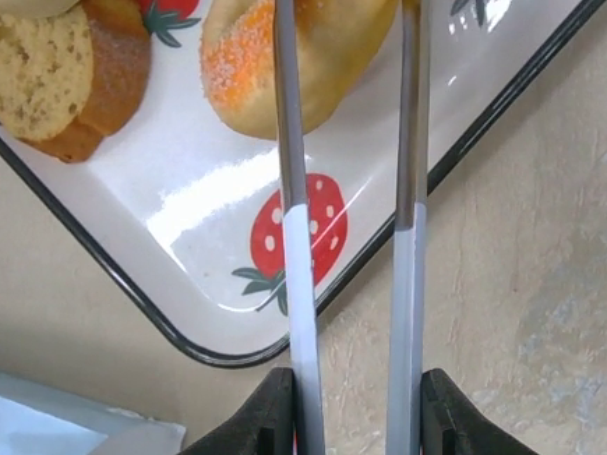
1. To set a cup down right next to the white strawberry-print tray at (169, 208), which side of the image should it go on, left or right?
left
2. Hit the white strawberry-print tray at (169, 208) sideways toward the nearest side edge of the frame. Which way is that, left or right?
left
